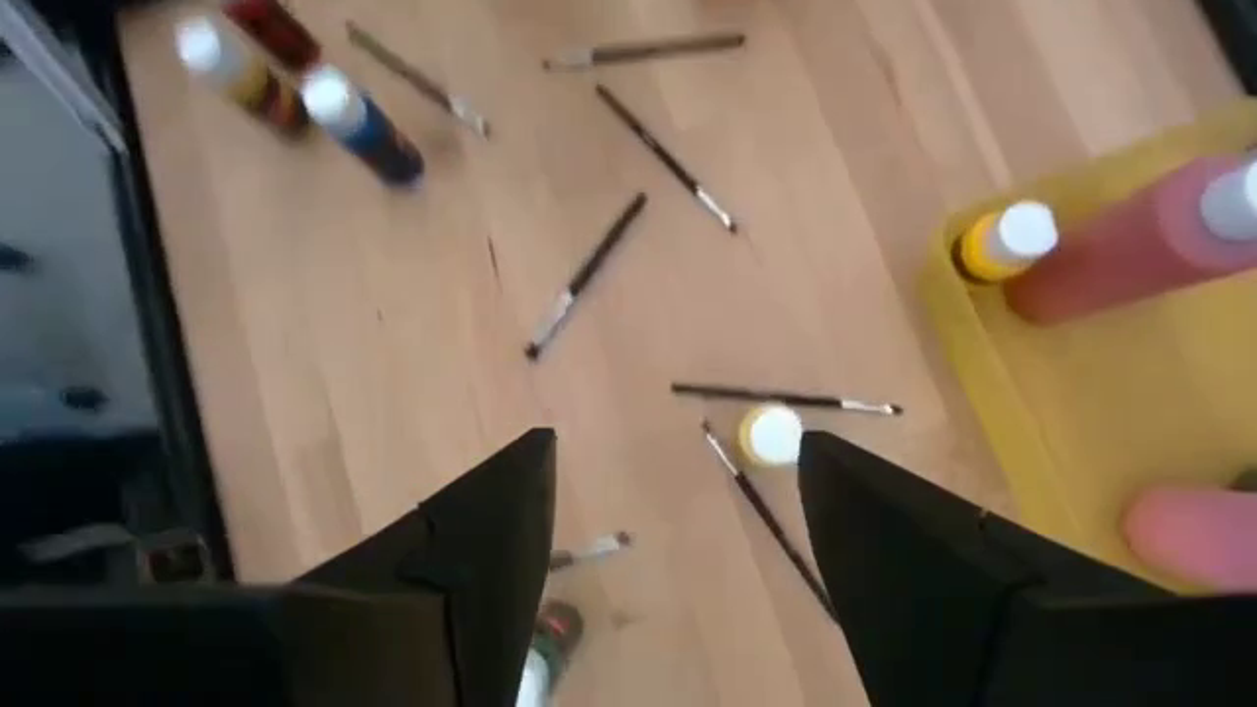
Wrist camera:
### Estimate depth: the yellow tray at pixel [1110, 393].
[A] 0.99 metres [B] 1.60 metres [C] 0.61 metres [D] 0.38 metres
D

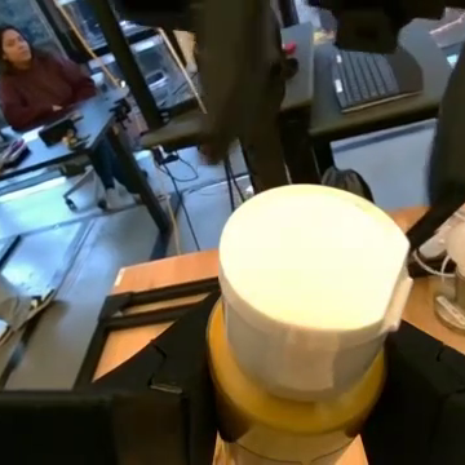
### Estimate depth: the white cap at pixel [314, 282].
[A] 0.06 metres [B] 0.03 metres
A

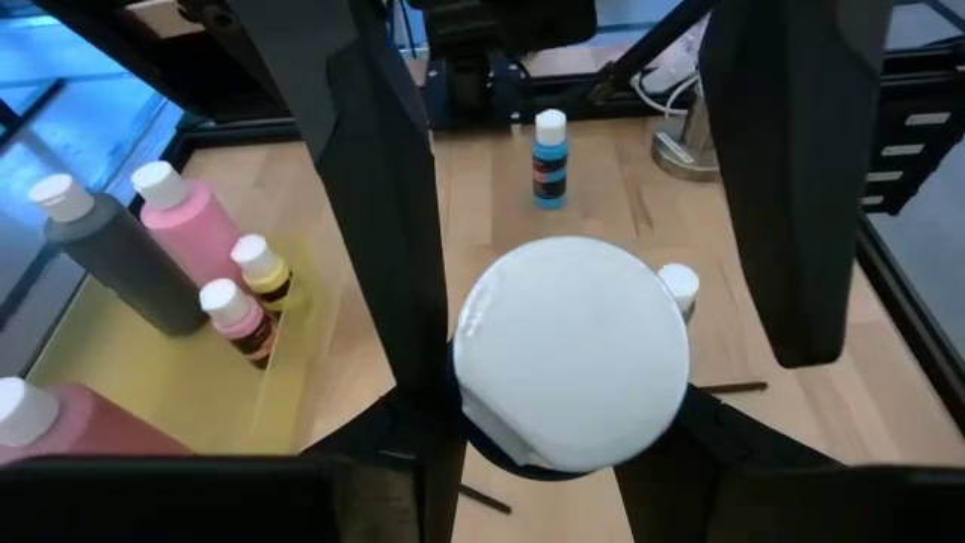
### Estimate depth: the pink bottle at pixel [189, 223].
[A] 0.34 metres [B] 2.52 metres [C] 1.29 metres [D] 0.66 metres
A

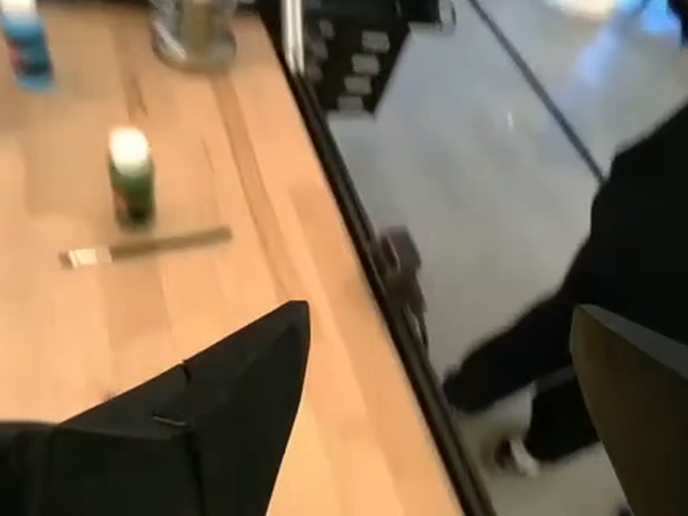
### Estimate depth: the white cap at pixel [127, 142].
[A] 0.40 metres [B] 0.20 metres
A

